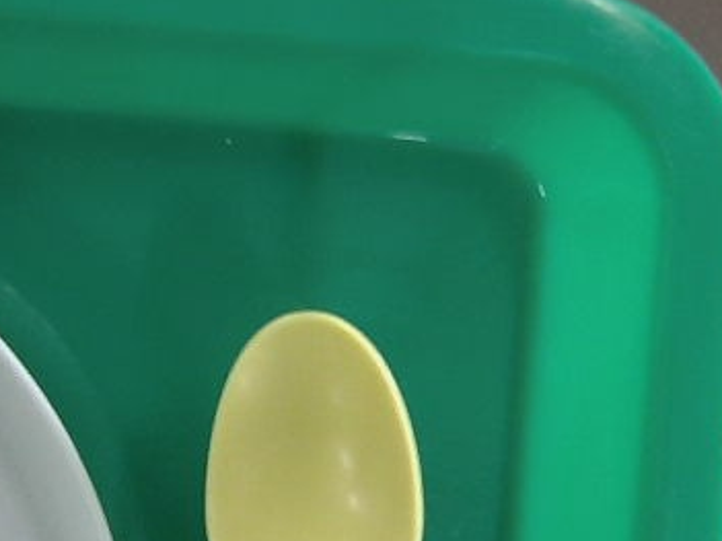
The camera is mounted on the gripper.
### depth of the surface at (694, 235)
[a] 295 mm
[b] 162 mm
b

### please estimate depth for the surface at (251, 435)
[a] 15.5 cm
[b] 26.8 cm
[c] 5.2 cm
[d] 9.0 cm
a

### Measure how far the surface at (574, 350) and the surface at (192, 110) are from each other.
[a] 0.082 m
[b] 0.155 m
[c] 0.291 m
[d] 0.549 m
a

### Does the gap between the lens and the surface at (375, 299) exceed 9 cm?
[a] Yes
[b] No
a

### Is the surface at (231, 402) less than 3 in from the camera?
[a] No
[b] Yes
a

